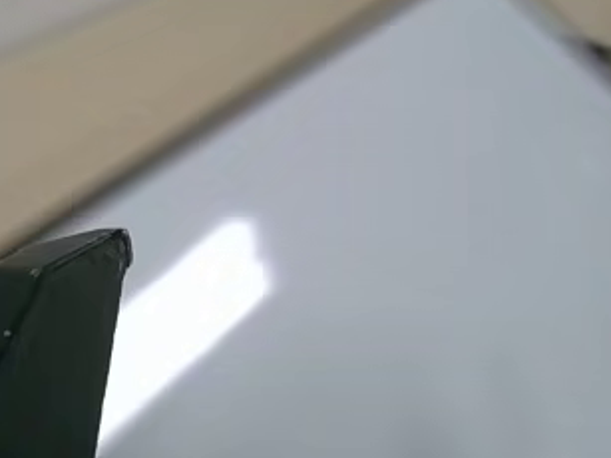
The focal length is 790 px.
Prompt: Please compare the spot at pixel <90, 257> and the spot at pixel <16, 351> and say which is nearer to the camera.
Response: the spot at pixel <16, 351>

Prompt: What depth does the camera see the spot at pixel <90, 287> at in m?
Response: 0.090 m

Prompt: What's the z-distance of the spot at pixel <88, 259> from the camera in m?
Response: 0.090 m

Prompt: What's the straight distance from the spot at pixel <16, 351> over to the spot at pixel <88, 259> in m?
Response: 0.022 m

Prompt: Now find how far the spot at pixel <90, 287> is from the spot at pixel <90, 257>. Give it in m.
Response: 0.003 m

